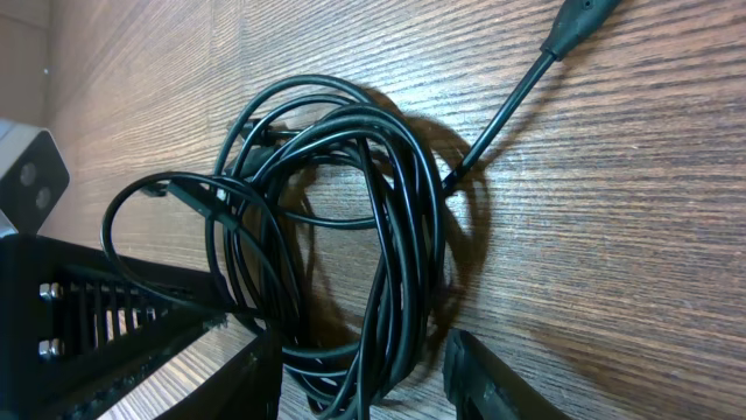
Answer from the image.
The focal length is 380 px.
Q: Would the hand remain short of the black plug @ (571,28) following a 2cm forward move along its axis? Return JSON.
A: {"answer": true}
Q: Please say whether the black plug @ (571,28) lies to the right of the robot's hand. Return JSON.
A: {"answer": true}
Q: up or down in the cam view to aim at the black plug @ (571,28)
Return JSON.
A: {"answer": "up"}
